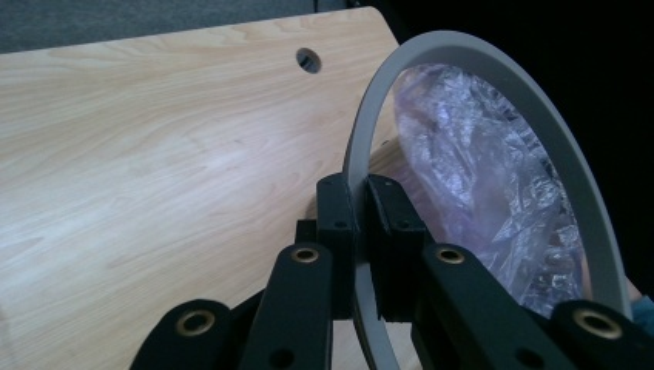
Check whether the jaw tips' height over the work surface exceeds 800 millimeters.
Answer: no
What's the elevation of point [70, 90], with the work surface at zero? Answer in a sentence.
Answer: It's 0 millimeters up.
